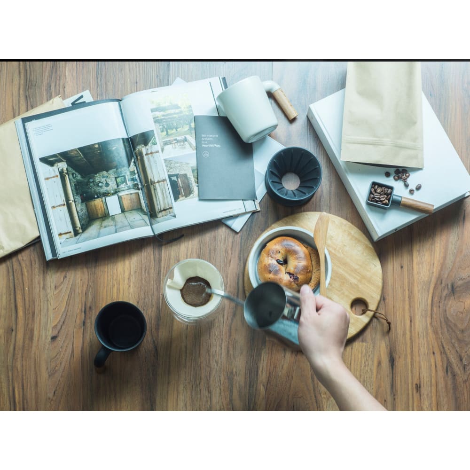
Operator: What's the minimum gripper opening that fits around the white bowl at pixel <290, 233>?
Options: 0.41 m | 0.08 m | 0.14 m | 0.24 m
Robot: 0.14 m
Operator: Need to know how long the book page at pixel <175, 153> is before moving on.
Options: 0.27 m | 0.13 m | 0.07 m | 0.53 m
Robot: 0.27 m
Operator: How wide does the gray notebook at pixel <222, 160> measure?
Options: 0.16 m | 0.11 m | 0.23 m
Robot: 0.11 m
